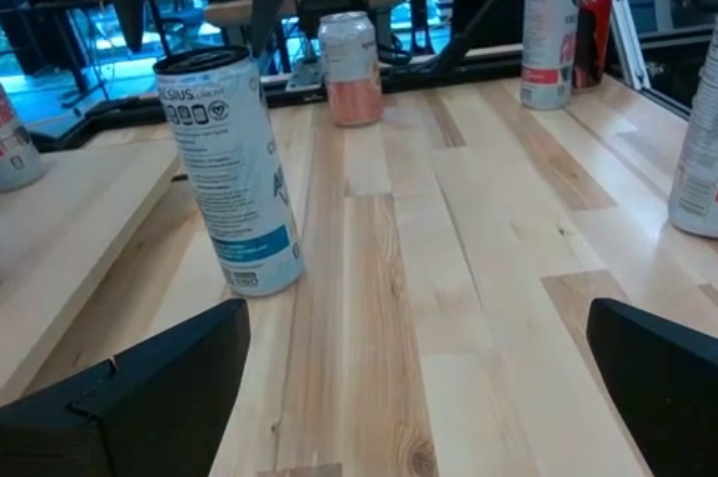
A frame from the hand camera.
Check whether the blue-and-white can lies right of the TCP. no
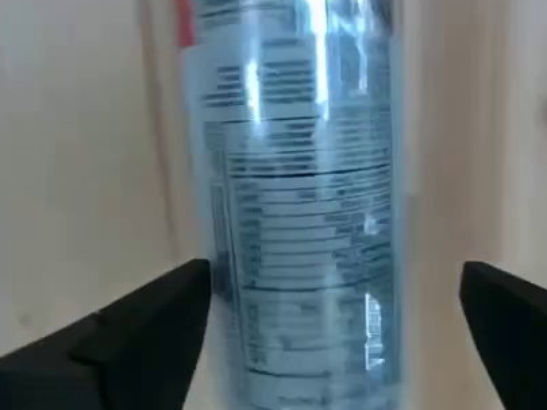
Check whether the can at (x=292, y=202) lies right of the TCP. no
